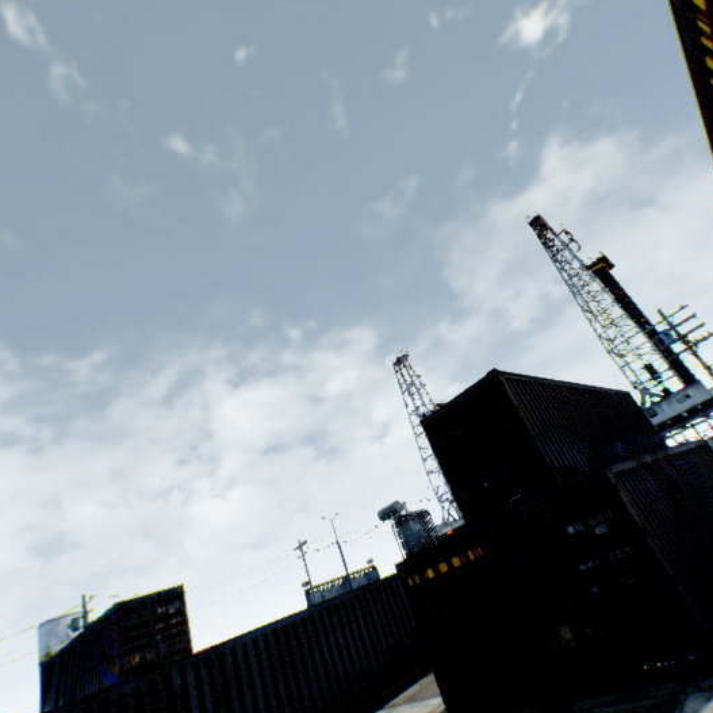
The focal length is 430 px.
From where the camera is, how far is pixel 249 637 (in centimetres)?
1093

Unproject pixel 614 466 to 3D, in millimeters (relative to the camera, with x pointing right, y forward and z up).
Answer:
(4634, 7391, -1966)

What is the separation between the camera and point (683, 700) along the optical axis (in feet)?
17.5

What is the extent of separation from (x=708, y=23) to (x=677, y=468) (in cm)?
1009

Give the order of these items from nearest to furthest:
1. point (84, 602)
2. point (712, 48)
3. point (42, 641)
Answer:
point (712, 48) → point (84, 602) → point (42, 641)

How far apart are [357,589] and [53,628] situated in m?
48.4

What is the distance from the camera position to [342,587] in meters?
51.1

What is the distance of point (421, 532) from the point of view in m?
29.5

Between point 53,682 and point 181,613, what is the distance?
10.2 meters

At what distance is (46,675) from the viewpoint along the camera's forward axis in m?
23.4

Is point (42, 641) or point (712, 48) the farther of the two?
point (42, 641)

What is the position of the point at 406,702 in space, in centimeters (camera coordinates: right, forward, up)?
(137, 1113, -903)

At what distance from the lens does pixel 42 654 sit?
44.6 meters

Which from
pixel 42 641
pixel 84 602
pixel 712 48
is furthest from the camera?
pixel 42 641

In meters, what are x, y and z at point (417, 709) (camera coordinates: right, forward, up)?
(1.50, 10.13, -8.40)

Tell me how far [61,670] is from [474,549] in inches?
936

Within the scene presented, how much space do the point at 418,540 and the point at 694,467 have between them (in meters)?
20.3

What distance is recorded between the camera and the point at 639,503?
7.10m

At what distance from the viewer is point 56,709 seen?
8321 millimetres

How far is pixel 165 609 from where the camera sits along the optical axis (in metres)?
18.1

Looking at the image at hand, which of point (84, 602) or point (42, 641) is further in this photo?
point (42, 641)

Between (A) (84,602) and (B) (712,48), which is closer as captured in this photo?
(B) (712,48)

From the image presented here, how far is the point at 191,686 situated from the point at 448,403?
8604mm
